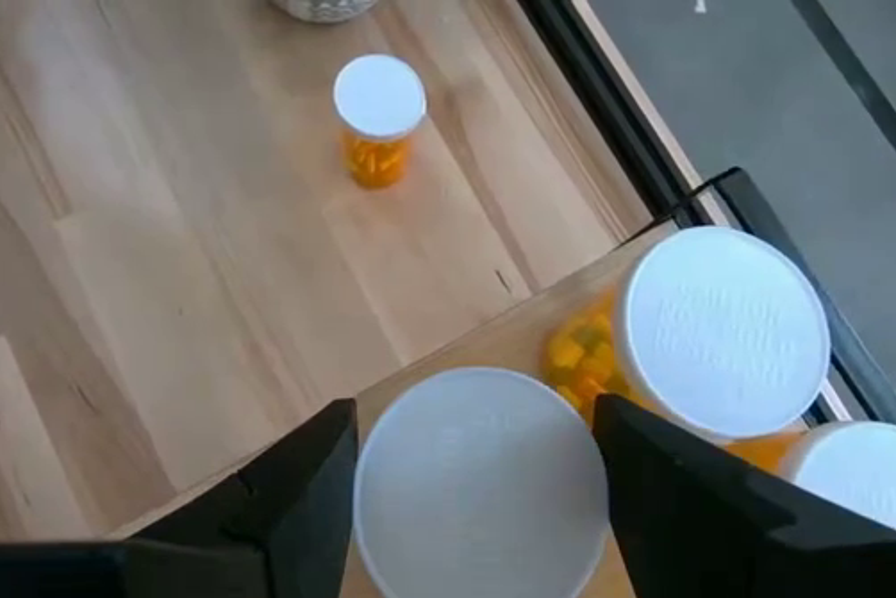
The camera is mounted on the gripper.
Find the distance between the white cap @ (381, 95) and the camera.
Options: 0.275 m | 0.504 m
0.275 m
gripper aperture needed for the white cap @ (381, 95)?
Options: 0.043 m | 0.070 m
0.043 m
